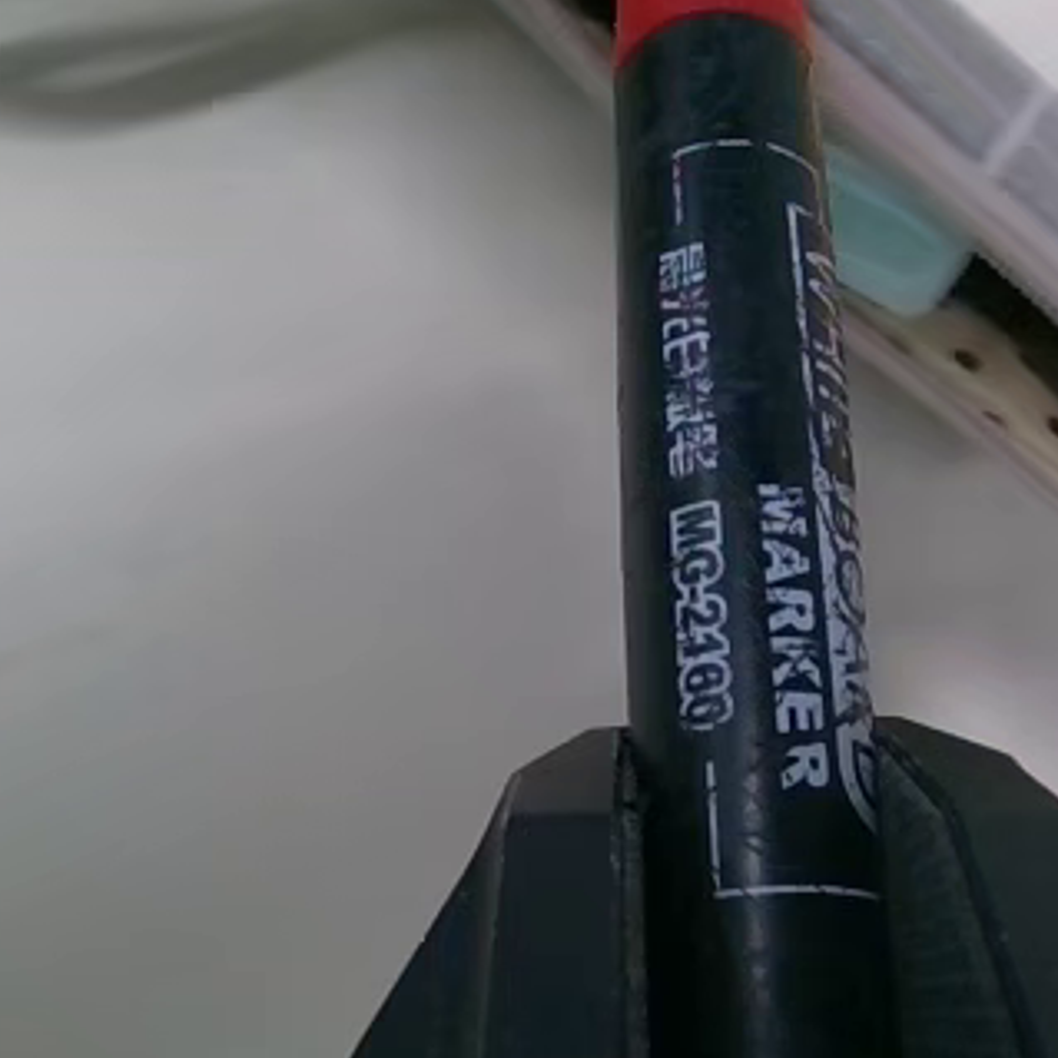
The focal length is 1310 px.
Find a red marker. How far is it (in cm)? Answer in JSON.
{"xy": [737, 545], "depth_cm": 9.2}
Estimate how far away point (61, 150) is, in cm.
19.0
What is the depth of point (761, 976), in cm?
8.1
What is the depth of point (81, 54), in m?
0.197
